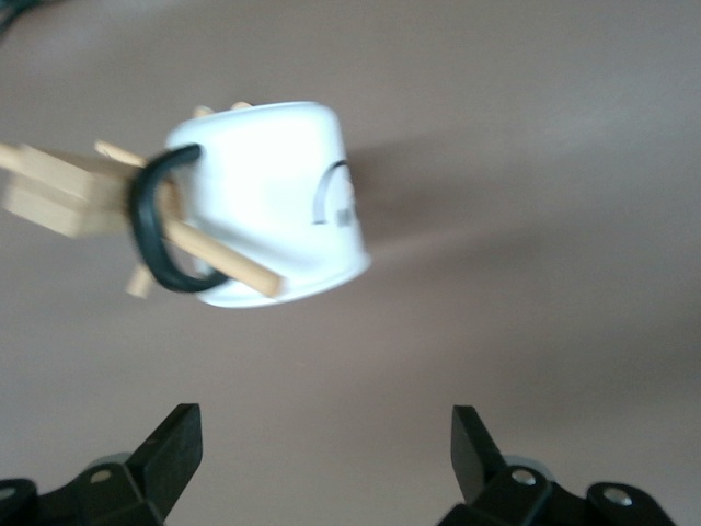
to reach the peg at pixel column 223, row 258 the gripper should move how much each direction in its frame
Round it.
4cm to the left, 7cm up, 1cm forward.

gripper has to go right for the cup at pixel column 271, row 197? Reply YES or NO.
NO.

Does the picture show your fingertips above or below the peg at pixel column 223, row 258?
Below.

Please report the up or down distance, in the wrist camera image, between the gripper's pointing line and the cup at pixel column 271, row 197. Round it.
9cm up.

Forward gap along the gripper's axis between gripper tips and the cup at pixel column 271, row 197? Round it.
5cm.

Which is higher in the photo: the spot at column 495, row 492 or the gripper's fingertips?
The gripper's fingertips.

